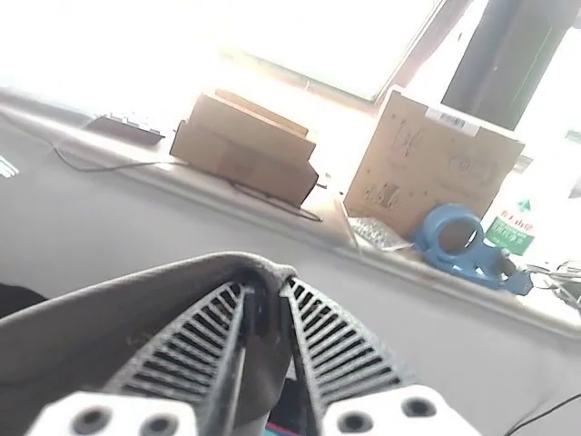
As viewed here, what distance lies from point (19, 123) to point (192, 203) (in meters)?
0.229

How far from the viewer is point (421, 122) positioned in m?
0.505

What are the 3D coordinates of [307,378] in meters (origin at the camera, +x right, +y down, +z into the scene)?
(0.004, 0.035, 0.087)

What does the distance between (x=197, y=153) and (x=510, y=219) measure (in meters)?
0.419

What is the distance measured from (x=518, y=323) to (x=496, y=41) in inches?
14.56

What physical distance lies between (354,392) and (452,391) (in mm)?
565

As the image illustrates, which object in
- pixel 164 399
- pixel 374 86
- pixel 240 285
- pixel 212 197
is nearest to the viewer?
pixel 164 399

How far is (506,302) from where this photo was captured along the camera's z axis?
20.02 inches

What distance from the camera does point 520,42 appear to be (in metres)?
0.545

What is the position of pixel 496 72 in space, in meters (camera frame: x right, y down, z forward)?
(0.283, -0.189, 0.558)

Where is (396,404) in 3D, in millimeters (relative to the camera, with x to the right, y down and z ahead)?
(20, 35, 76)

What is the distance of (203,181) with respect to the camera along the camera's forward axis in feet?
1.703

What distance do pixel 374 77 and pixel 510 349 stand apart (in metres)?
0.501

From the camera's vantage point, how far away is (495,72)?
0.558m

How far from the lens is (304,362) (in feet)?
0.300

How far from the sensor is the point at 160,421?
0.073 m

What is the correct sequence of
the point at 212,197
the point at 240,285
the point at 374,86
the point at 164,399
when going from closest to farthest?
the point at 164,399 → the point at 240,285 → the point at 212,197 → the point at 374,86

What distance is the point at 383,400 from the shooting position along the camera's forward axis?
77 mm

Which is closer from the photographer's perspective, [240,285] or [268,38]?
[240,285]

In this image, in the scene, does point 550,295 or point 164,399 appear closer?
point 164,399

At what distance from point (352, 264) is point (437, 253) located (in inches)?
4.12

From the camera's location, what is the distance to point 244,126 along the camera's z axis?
0.516 meters

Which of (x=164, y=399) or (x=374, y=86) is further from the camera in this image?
(x=374, y=86)
